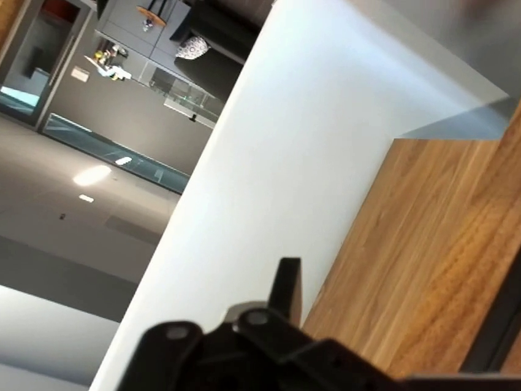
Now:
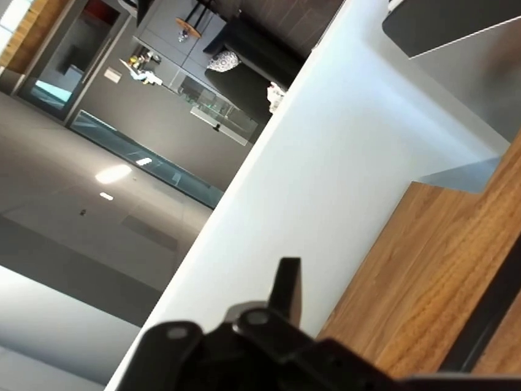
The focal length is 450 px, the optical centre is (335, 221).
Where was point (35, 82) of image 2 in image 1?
[0, 89]
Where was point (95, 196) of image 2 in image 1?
[74, 199]
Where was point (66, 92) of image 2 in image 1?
[34, 96]
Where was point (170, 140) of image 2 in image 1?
[148, 136]
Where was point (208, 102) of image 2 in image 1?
[182, 93]
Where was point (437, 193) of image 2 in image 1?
[422, 146]
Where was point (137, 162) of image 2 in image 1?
[116, 162]
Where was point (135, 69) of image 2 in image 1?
[102, 65]
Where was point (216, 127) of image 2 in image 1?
[192, 118]
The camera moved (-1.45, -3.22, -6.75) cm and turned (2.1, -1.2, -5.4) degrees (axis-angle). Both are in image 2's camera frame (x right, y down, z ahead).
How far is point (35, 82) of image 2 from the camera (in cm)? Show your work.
In image 1: (0, 89)
Lens distortion: small
With the camera's turn undone = (0, 89) rotated by (-2.1, 1.2, 5.4) degrees = (31, 79)
Disparity in x = 31 - 35 = -4 px, too small to triangulate
Estimated depth ≈ 583.4 cm
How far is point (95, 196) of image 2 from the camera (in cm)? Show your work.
In image 1: (74, 199)
Lens distortion: small
With the camera's turn undone = (74, 199) rotated by (-2.1, 1.2, 5.4) degrees = (89, 192)
Disparity in x = 89 - 95 = -6 px, too small to triangulate
Estimated depth ≈ 409.4 cm
